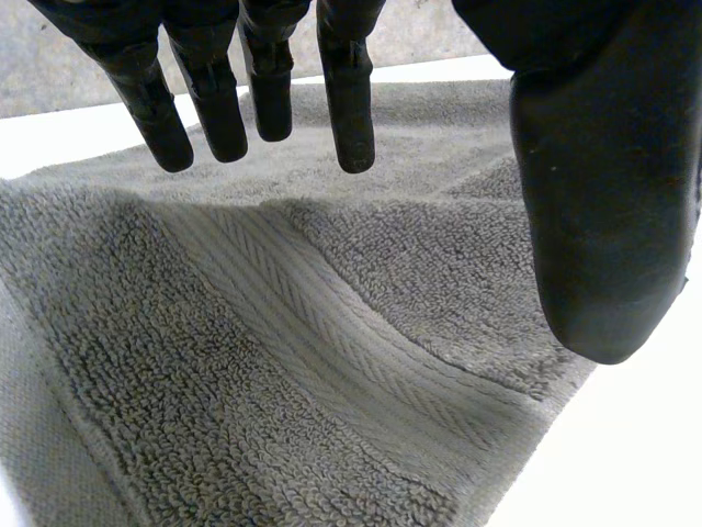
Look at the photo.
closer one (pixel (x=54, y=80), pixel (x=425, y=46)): Pixel (x=54, y=80).
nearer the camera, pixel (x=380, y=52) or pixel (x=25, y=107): Pixel (x=25, y=107).
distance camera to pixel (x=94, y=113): 564 millimeters.
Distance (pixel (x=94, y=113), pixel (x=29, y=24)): 121 millimeters.
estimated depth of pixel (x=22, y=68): 546 millimeters.
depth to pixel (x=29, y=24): 532 millimeters.
